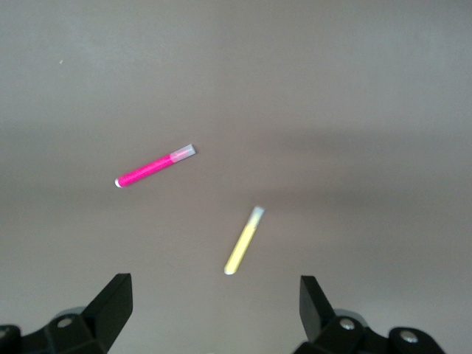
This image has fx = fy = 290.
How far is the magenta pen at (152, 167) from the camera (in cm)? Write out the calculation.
True span ≈ 13.6 cm
Endpoints: (115, 185), (194, 148)
Apparent span = sqrt((194 - 115)^2 + (185 - 148)^2) = 87 px
Distance = focal length * true span / apparent span = 290 * 13.6 / 87 = 45.3 cm
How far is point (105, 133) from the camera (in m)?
0.421
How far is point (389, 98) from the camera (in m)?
0.410
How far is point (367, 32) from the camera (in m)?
0.383
